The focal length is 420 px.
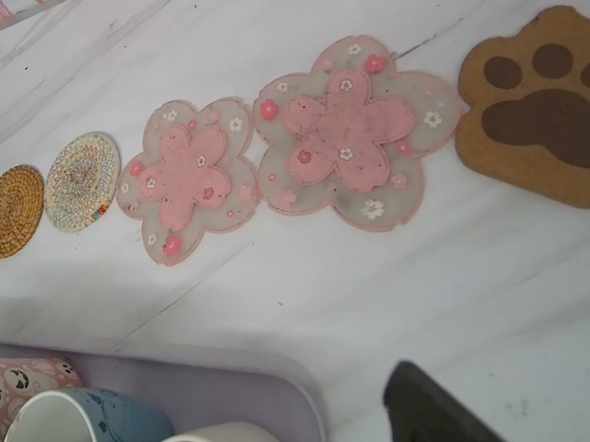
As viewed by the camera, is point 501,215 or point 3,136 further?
point 3,136

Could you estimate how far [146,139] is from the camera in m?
0.404

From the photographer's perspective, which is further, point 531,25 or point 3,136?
point 3,136

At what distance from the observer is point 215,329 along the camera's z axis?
0.342 metres

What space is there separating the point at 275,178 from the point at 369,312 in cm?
11.5

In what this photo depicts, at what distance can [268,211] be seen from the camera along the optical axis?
1.152 ft

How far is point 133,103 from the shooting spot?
0.421 meters

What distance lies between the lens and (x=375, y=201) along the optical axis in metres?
0.331

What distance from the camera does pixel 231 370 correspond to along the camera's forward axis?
0.322 meters

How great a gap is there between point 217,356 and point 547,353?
20.0cm

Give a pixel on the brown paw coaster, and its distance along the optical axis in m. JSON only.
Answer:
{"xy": [577, 106], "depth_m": 0.308}

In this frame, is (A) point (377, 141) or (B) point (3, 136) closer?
(A) point (377, 141)

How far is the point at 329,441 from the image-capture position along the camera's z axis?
0.307 meters

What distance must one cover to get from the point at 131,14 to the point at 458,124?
37.3 cm

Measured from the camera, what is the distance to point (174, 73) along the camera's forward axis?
413mm

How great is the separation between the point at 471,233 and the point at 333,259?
8.7 centimetres

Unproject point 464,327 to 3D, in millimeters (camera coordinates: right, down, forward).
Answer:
(94, 56, 303)

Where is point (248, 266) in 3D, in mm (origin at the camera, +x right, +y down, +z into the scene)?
(-40, 32, 345)
